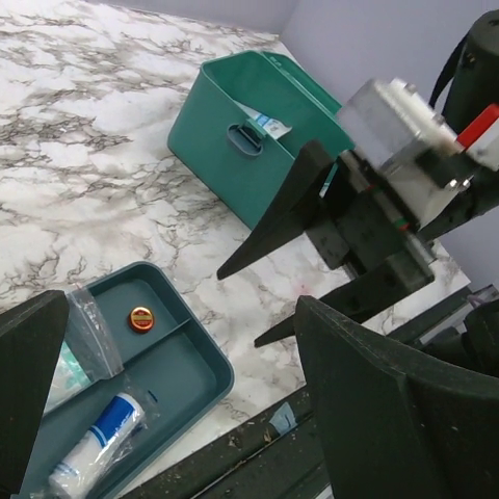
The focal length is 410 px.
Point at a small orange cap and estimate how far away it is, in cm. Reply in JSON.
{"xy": [139, 317], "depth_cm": 40.5}
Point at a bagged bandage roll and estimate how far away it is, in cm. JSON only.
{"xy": [102, 443], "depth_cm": 30.6}
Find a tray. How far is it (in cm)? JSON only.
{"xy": [171, 364], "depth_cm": 40.0}
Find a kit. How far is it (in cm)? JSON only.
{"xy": [242, 146], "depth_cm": 47.7}
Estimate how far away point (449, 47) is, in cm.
74.4
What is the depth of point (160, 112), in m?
0.61
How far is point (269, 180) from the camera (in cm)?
49.7
